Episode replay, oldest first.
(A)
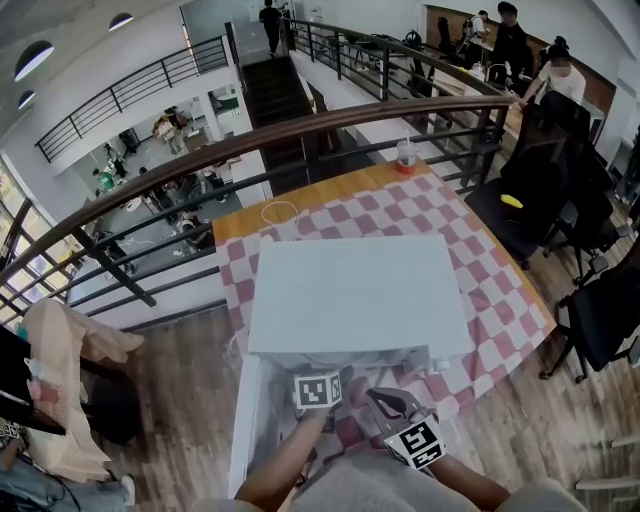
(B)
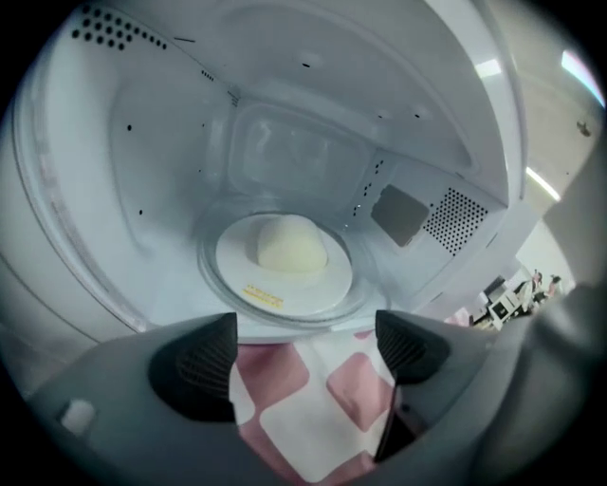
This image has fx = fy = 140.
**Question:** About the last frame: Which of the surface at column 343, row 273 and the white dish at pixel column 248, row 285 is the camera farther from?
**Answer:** The surface at column 343, row 273

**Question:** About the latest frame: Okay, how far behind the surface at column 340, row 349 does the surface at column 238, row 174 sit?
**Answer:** 106 mm

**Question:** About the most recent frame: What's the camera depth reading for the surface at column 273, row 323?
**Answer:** 110 mm

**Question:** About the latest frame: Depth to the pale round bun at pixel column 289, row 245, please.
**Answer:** 134 mm

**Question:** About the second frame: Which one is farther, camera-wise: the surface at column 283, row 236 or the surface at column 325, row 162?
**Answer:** The surface at column 325, row 162

